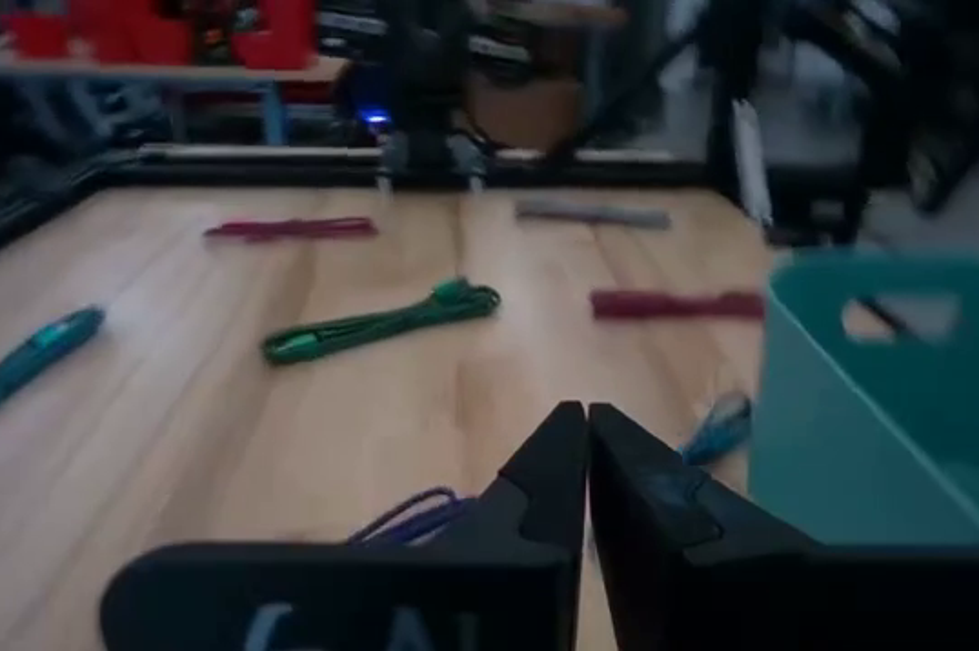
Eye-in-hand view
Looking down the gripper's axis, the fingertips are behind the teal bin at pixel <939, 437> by 17 cm.
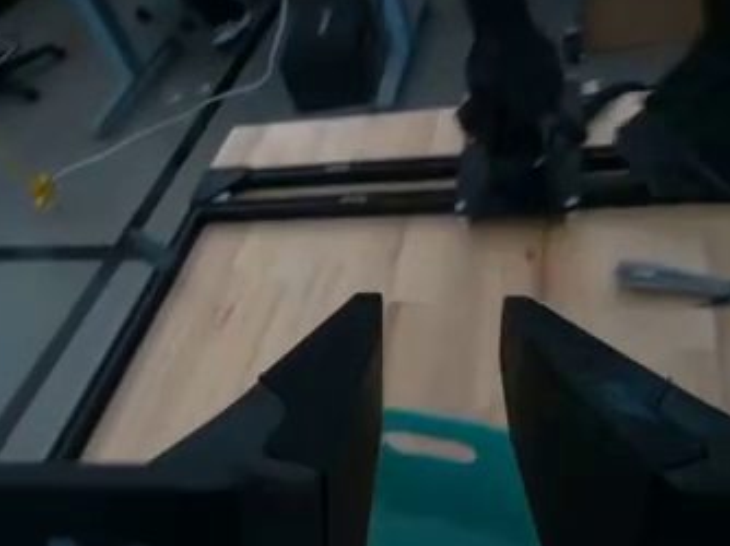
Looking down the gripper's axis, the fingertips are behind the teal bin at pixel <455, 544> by 28 cm.
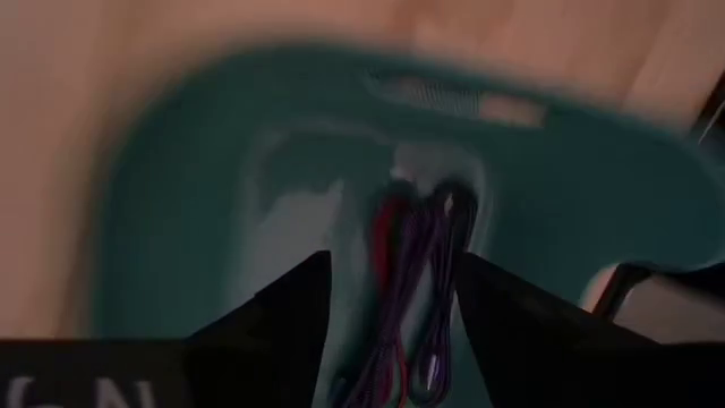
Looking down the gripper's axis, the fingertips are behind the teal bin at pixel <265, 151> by 10 cm.
